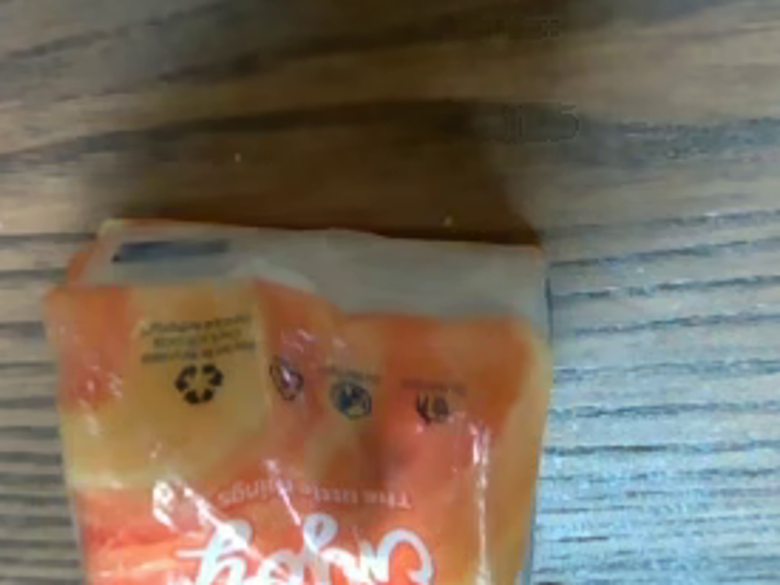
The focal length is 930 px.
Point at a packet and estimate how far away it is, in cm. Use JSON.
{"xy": [310, 367], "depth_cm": 10.4}
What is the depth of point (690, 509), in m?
0.124
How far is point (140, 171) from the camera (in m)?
0.110
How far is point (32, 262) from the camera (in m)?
0.117
